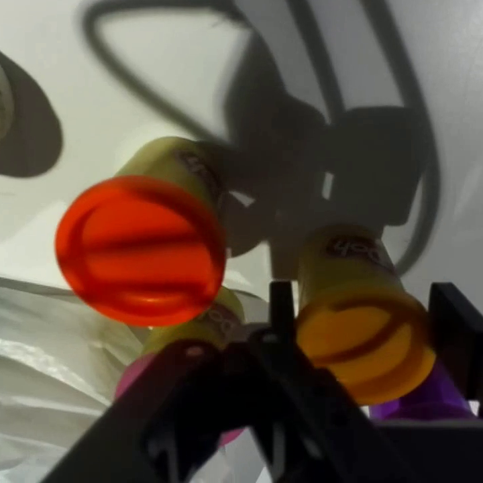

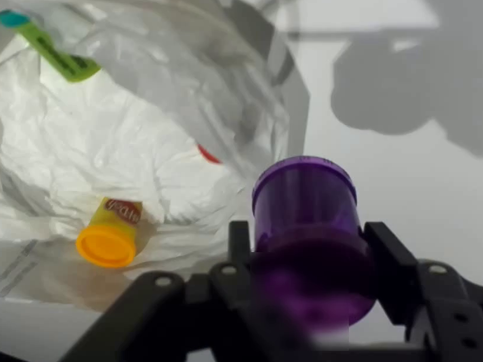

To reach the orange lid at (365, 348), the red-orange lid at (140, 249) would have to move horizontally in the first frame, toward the right.
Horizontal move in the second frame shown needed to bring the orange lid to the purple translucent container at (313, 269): right.
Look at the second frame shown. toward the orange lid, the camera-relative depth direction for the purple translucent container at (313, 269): farther
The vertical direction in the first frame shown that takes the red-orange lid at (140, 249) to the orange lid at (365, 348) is down.
